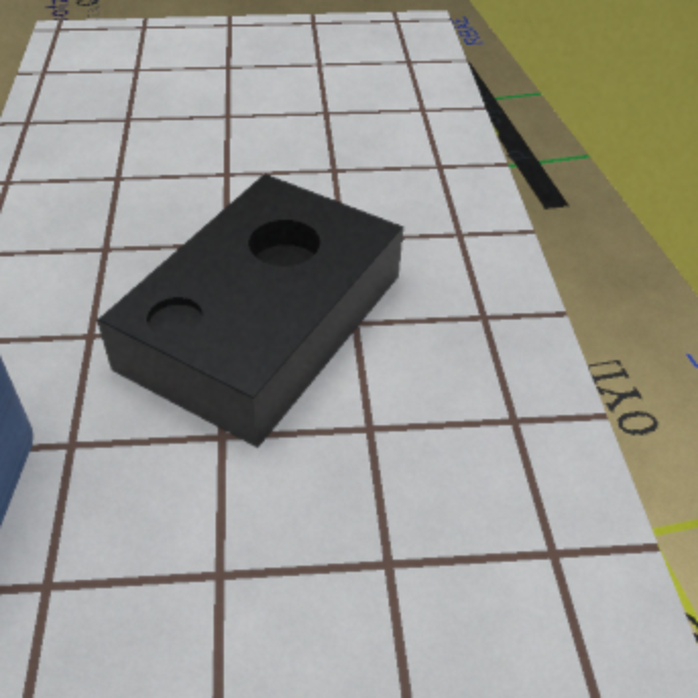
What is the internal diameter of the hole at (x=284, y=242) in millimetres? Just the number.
26

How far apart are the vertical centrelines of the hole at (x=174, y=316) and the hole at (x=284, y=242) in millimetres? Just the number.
52

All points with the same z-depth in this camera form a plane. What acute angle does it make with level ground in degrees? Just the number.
42

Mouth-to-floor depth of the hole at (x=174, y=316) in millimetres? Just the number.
4

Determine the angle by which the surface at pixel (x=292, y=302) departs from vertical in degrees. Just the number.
90

